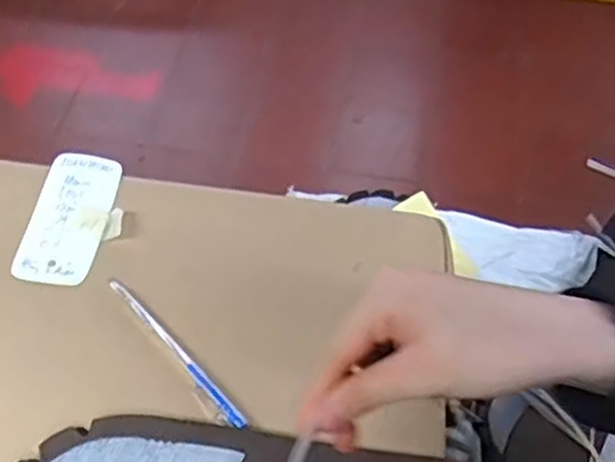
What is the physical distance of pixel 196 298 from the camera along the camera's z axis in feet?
1.52

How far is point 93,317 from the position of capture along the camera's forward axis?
0.46m

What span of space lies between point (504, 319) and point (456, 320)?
0.067 ft

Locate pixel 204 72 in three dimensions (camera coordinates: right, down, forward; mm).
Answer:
(-236, -363, 1674)

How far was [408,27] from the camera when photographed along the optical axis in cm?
172.6

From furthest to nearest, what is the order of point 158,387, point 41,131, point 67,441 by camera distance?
1. point 41,131
2. point 158,387
3. point 67,441

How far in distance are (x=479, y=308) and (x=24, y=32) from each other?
5.208 feet

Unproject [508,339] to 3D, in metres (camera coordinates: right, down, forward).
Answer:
(0.086, 0.047, 0.319)

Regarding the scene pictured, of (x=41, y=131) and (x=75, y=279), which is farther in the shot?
(x=41, y=131)

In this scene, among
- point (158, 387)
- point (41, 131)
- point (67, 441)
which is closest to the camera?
point (67, 441)

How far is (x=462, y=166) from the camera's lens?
5.375 ft

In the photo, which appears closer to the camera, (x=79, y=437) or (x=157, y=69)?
(x=79, y=437)

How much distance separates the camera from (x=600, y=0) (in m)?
1.84

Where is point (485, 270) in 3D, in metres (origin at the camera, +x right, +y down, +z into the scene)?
(0.282, 0.063, 1.176)

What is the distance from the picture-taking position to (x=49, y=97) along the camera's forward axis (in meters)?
1.61

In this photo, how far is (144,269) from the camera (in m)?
0.47

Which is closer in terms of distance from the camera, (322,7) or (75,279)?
(75,279)

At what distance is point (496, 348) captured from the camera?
0.32 m

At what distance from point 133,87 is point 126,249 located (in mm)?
1217

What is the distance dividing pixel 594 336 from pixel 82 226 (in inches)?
12.87

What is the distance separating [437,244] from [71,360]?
241 millimetres

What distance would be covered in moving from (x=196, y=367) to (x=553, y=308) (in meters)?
0.21

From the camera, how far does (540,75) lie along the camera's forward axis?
1684 mm
